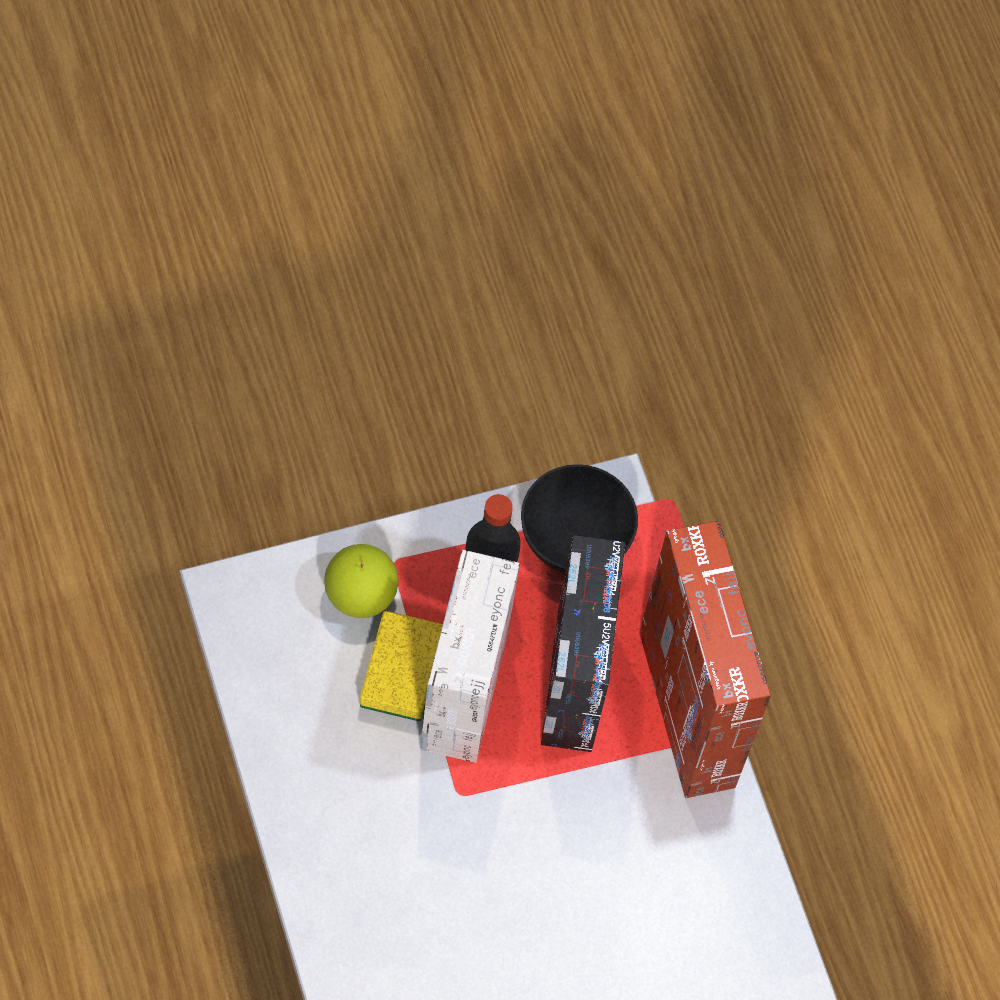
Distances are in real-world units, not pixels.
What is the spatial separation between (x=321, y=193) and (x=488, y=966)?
1466mm

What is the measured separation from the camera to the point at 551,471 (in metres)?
3.491

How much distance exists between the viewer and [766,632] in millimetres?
4140

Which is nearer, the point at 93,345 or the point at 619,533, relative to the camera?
the point at 619,533

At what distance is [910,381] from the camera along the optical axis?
4.320 metres

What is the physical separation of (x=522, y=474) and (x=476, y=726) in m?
0.967

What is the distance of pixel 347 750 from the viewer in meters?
3.393

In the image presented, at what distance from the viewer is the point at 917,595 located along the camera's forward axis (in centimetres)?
417.8

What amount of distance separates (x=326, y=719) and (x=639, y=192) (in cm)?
129.2

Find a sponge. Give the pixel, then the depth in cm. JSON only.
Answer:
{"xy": [400, 666], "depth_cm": 340.5}

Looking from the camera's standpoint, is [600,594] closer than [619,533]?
Yes

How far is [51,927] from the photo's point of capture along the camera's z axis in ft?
12.802

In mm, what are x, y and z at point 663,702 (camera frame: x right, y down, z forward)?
(182, 226, 3410)

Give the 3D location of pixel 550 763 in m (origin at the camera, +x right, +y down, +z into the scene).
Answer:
(0.056, 0.293, 3.399)

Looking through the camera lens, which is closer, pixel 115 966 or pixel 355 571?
pixel 355 571

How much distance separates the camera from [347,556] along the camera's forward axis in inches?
134.43

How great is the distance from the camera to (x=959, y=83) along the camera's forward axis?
4541 millimetres

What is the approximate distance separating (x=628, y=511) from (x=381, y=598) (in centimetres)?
30.7
